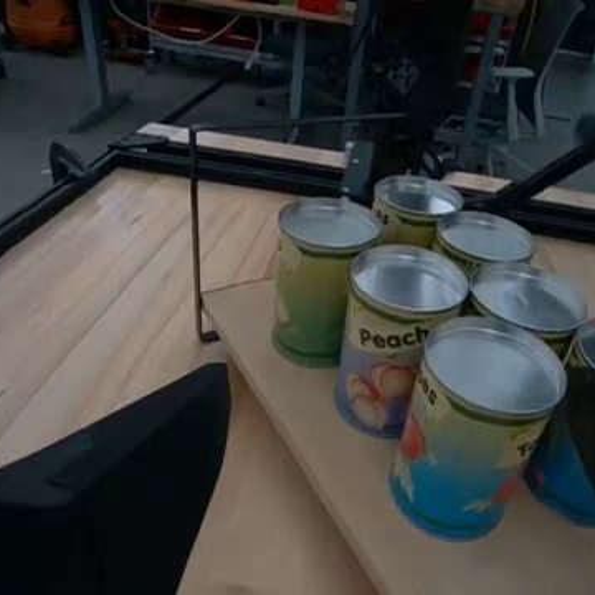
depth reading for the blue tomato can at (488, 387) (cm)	24
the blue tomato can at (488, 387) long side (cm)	12
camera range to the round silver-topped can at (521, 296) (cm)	31
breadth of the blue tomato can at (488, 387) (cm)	6
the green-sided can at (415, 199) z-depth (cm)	40
